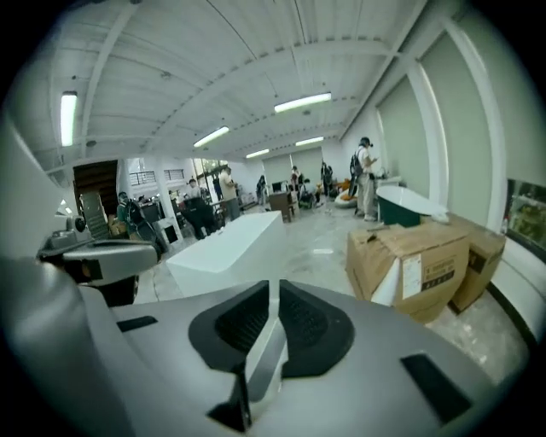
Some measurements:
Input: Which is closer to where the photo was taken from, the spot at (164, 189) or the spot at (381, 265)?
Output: spot at (381, 265)
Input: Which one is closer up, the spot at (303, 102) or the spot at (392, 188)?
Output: spot at (392, 188)
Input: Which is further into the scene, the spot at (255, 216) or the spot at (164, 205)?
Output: spot at (164, 205)
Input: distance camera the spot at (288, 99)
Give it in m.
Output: 2.30
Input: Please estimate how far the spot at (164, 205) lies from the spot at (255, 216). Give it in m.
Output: 2.95
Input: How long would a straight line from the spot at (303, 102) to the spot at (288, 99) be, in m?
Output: 0.53
